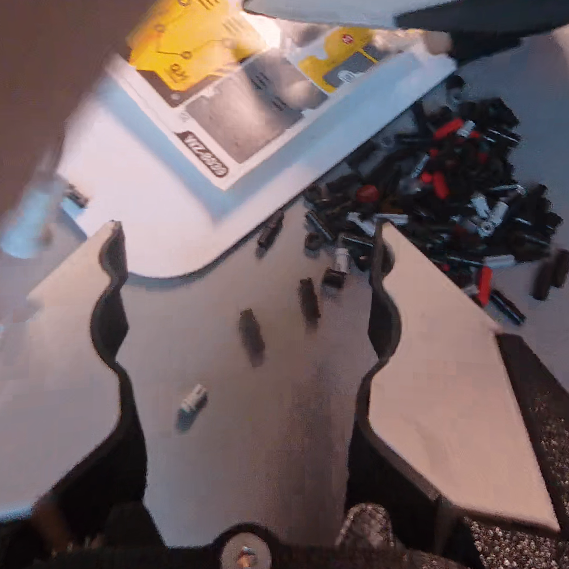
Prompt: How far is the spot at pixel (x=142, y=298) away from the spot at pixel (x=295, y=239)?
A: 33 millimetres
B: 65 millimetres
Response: B

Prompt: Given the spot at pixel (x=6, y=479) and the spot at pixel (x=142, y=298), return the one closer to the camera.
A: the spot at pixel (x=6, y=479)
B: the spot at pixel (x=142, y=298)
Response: A

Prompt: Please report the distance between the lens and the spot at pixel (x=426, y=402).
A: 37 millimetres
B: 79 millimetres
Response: B

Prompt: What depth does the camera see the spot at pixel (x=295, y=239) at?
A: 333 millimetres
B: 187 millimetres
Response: B

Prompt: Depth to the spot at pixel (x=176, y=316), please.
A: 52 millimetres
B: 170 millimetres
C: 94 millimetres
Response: B

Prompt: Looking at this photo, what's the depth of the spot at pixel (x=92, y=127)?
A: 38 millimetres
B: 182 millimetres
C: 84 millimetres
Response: B

